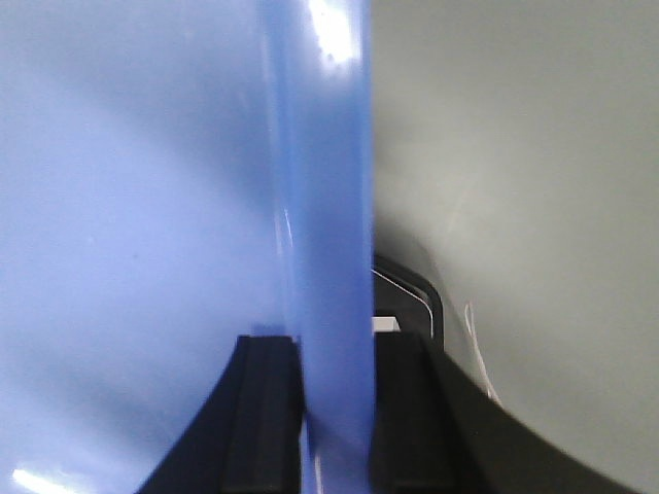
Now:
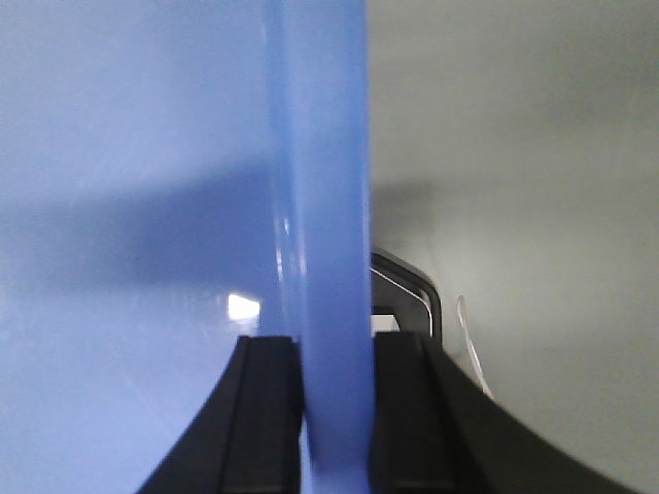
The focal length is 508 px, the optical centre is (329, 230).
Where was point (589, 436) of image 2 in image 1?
[591, 440]
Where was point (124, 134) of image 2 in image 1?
[100, 133]
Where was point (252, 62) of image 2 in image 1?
[235, 56]
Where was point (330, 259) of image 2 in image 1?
[312, 271]
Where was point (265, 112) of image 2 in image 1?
[249, 110]
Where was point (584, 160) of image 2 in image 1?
[586, 160]
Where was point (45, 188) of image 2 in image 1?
[18, 191]
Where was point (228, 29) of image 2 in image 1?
[209, 21]
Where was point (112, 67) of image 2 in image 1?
[87, 62]
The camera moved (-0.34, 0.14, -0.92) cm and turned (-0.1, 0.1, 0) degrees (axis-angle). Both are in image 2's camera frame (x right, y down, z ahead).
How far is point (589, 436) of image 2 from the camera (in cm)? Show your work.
Match in image 1: (591, 440)
Lens distortion: small
Without the rotation = (591, 440) rotated by (0.1, -0.1, 0) degrees = (590, 439)
Shift in y = 439 − 436 = 3 px, too small to triangulate
Depth ≈ 101.1 cm
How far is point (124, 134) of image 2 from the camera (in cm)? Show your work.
Match in image 1: (100, 133)
Lens distortion: small
Without the rotation = (100, 133) rotated by (0.1, -0.1, 0) degrees = (99, 132)
Shift in x = 99 − 124 = -25 px
Pixels from centre = 99 − 329 = -230 px
Depth = (focal length × move right − pixels from centre × move ahead) ÷ shift = (508 × (-0.34) − (-230) × (-0.92)) ÷ (-25) = (-172.72 − 211.6) ÷ (-25) = -384.32 ÷ (-25) = 15.4 cm
